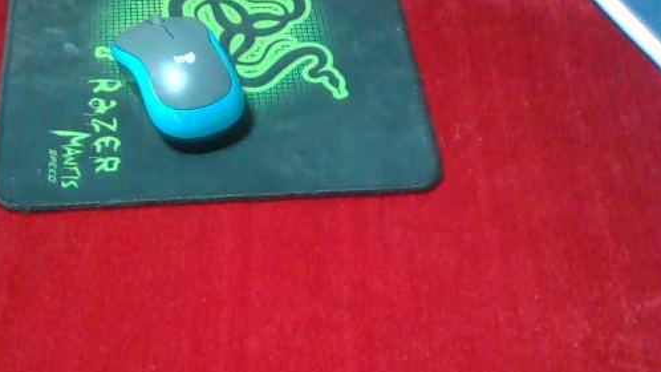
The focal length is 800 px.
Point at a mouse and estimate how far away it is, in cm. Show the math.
Location: (182, 71)
Opposite edges: (143, 99), (225, 52)
Size in pixels = sqrt((225 - 143)**2 + (99 - 52)**2) = 95 px
Physical size ~ 5.3 cm
Depth = focal length * physical size / size in pixels = 800 * 5.3 / 95 = 44.6 cm
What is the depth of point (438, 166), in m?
0.452
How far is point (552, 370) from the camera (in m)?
0.389
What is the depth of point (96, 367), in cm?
37.8
